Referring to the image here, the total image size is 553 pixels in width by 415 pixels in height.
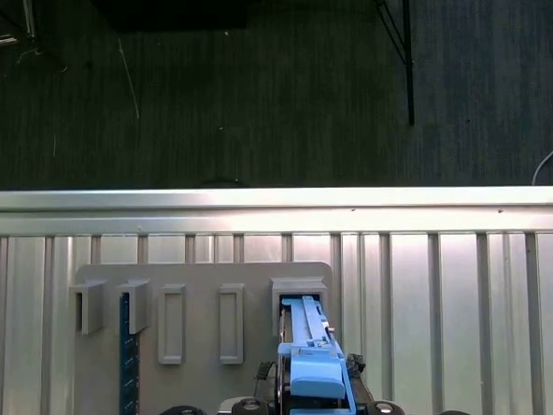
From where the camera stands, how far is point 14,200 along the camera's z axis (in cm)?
29.8

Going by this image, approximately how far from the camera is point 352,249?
0.296 meters

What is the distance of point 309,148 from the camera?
107.3 cm

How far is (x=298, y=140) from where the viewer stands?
107.7cm

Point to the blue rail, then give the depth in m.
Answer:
(310, 354), 0.139 m

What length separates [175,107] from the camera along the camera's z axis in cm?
110.9

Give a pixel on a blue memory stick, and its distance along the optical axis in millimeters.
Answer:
(124,357), 265 millimeters

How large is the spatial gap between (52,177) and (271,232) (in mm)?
1069

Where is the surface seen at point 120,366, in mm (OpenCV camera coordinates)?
(-112, 115, 263)

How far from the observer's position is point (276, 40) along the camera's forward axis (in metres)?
1.103

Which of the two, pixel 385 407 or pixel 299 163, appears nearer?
pixel 385 407

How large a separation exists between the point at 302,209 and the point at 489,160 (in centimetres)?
96.4

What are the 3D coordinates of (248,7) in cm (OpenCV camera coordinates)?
(-8.3, -60.4, 111.5)

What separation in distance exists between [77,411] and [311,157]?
0.882 m

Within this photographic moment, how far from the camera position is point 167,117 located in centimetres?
110.9

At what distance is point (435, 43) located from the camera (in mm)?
1075

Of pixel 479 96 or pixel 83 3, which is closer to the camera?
pixel 479 96

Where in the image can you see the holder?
[202, 293]

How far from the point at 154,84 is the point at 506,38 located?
41.32 inches

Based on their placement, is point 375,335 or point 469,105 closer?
point 375,335
